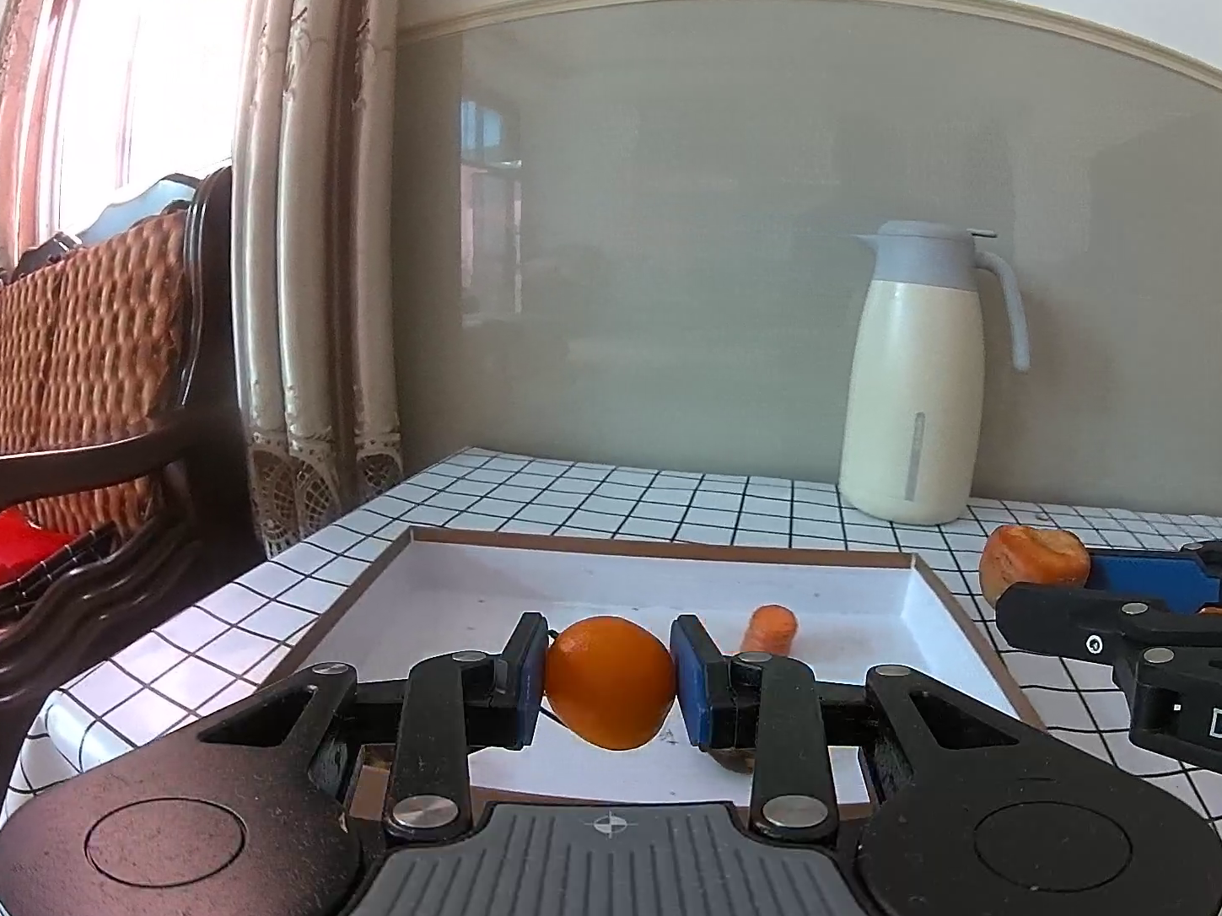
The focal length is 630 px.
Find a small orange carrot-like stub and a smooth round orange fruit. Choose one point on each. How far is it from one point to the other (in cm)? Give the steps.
Small orange carrot-like stub: pixel (770, 627), depth: about 33.1 cm
Smooth round orange fruit: pixel (610, 682), depth: about 13.1 cm
Difference in the image plane: about 9.4 cm
Depth difference = 33.1 - 13.1 = 20.0 cm
Straight-line distance = sqrt(difference in the image plane^2 + depth difference^2) = sqrt(9.4^2 + 20.0^2) = 22.1 cm
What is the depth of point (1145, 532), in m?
0.492
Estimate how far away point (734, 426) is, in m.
0.675
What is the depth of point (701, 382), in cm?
67.4
